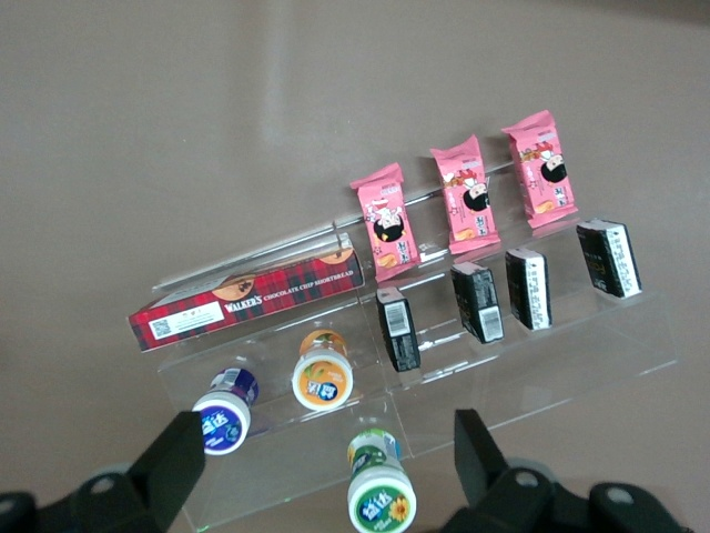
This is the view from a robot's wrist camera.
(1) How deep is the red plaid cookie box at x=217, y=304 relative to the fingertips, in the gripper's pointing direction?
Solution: 27.3 cm
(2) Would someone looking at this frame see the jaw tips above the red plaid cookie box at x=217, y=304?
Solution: no
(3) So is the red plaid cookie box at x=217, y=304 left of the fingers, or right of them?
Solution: left
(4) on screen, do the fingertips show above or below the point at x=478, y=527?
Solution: above
